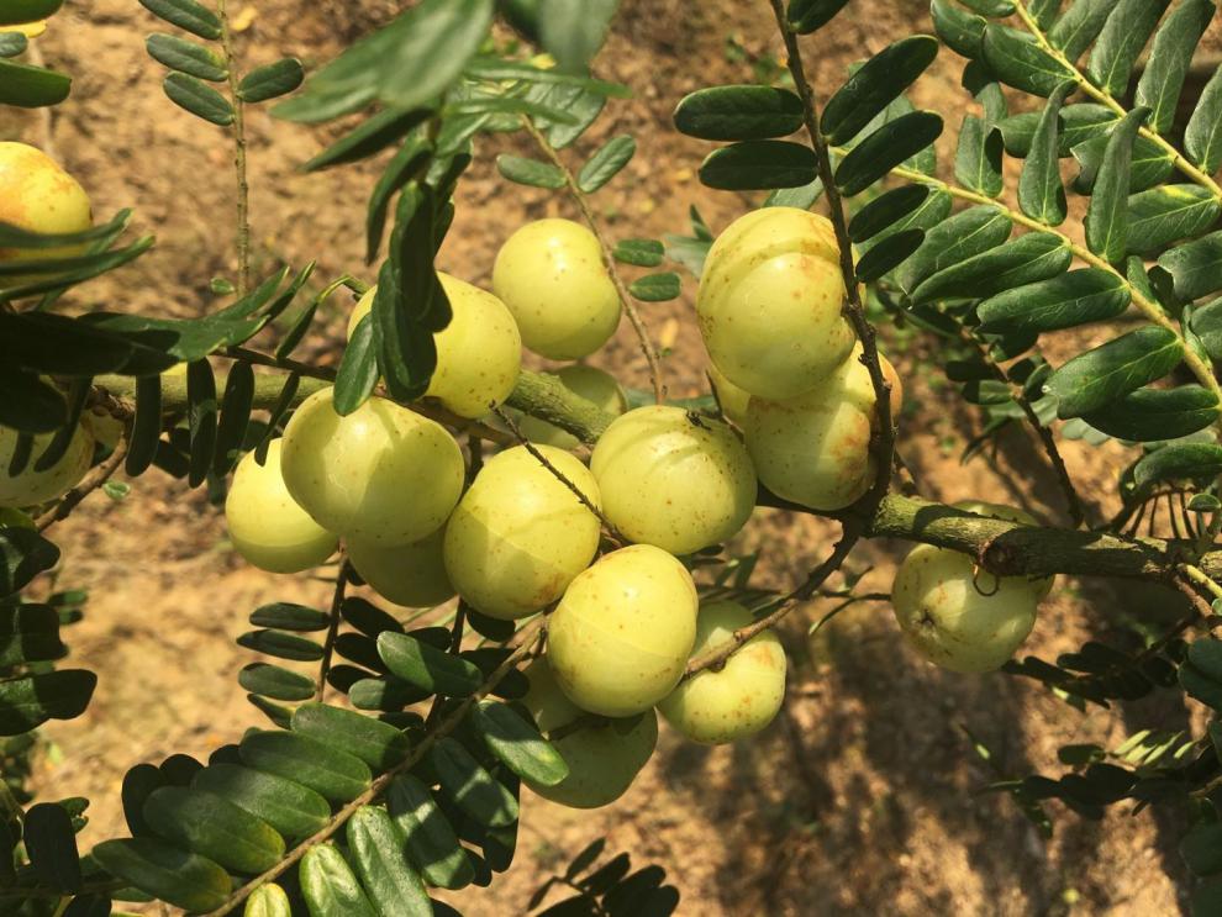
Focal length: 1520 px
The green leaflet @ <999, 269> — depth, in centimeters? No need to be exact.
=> 19 centimeters.
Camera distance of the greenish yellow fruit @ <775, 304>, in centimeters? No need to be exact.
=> 19 centimeters.
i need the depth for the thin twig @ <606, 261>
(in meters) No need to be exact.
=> 0.24 meters.
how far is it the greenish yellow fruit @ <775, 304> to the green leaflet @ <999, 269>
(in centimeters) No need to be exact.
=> 3 centimeters.
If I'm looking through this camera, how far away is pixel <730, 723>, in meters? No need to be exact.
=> 0.22 meters.
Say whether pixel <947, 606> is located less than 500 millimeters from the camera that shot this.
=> Yes.
